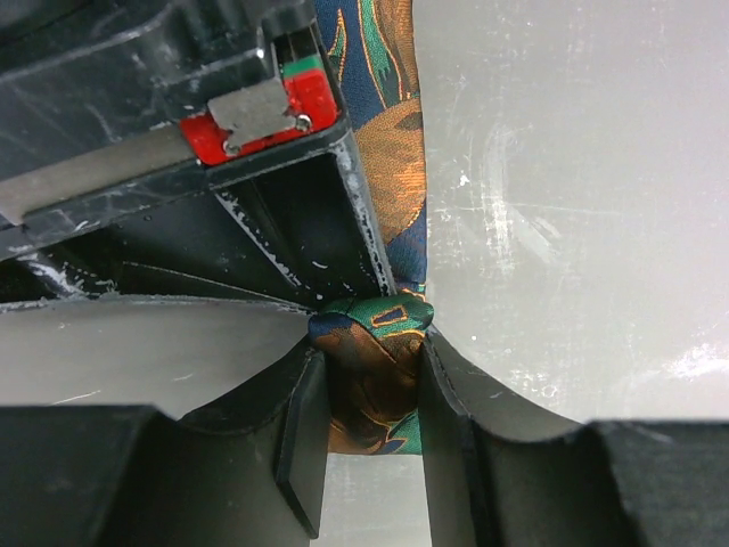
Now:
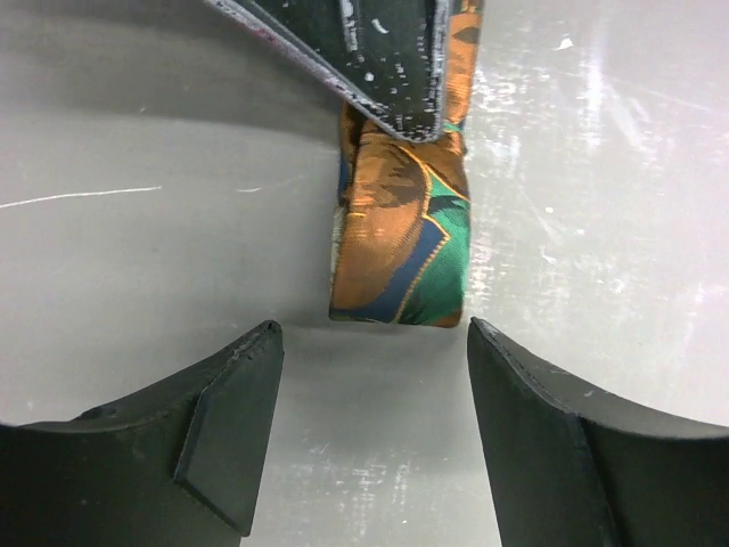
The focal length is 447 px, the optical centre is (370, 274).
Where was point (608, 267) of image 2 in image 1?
[540, 376]
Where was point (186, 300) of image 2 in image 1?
hidden
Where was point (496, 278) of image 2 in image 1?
hidden
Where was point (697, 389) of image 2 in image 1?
hidden
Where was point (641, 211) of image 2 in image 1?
[564, 320]
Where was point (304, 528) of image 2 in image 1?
out of view
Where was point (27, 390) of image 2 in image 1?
out of view
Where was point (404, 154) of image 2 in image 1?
moved
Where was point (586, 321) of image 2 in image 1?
hidden
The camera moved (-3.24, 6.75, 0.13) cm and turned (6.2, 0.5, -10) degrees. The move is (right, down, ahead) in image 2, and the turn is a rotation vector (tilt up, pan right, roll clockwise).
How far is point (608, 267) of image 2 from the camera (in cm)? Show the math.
In image 1: (540, 376)
Lens distortion: small
Without the rotation = (540, 376) rotated by (-6.2, -0.5, 10) degrees = (516, 457)
Disparity in y = 457 - 267 = 190 px
Pixels from centre = 457 - 274 = 183 px
Depth = (focal length * move down - pixels from centre * move ahead) / disparity = (447 * 6.75 - 183 * 0.13) / 190 = (3017.25 - 23.79) / 190 = 2993.46 / 190 = 15.8 cm
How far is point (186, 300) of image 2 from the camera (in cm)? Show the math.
In image 1: hidden, so can't triangulate
Depth ≈ 15.0 cm
